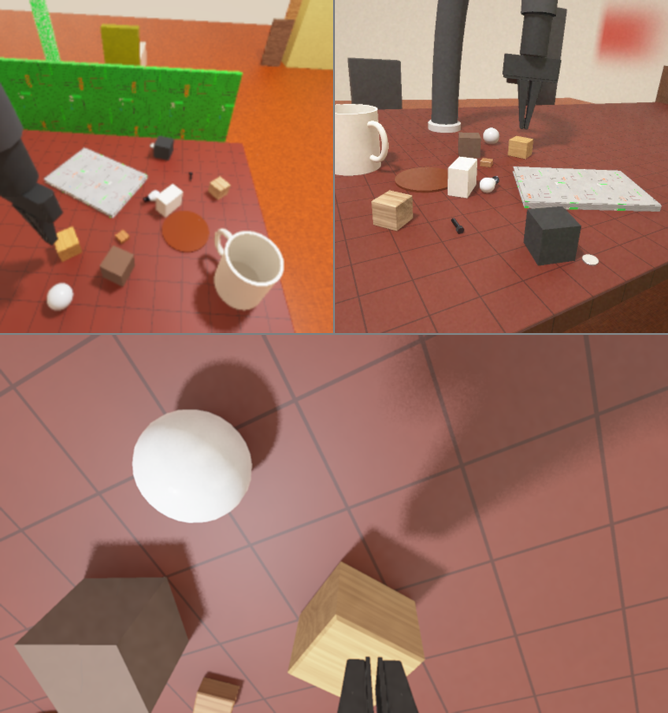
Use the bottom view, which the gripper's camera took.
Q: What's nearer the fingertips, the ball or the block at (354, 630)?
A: the block
